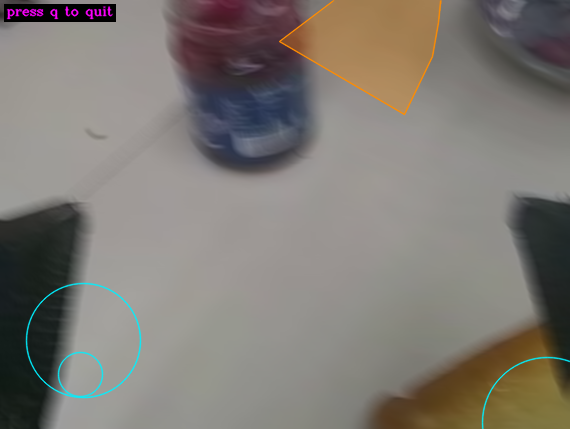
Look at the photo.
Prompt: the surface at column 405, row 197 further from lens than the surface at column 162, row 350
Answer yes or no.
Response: yes

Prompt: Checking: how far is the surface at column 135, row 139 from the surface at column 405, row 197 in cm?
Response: 13.7 cm

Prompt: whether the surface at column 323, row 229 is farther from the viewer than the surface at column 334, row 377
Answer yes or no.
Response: yes

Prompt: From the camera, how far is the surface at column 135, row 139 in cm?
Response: 31.5 cm

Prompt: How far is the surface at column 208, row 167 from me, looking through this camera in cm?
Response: 29.8 cm

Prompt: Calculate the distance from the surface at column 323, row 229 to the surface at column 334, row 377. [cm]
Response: 6.6 cm

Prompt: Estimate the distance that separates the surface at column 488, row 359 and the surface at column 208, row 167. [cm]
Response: 15.2 cm

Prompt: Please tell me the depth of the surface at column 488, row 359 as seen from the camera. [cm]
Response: 20.7 cm

